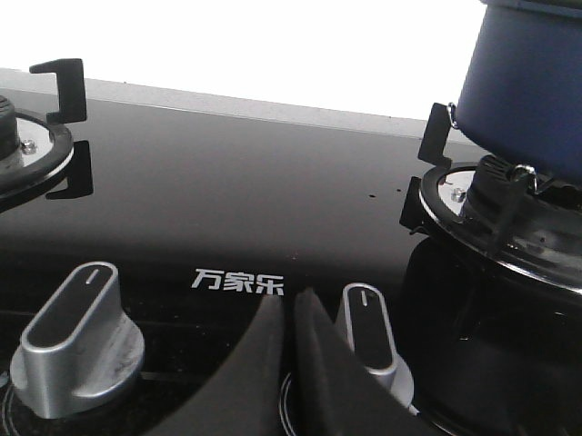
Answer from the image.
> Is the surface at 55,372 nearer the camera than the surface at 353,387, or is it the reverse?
The surface at 353,387 is nearer.
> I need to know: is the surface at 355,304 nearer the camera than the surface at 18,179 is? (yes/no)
yes
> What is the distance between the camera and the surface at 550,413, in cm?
Estimated at 18.6 centimetres.
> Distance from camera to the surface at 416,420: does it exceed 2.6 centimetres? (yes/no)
yes
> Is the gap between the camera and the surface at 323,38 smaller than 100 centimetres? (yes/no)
yes
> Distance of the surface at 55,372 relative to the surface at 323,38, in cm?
I get 46.7 centimetres.
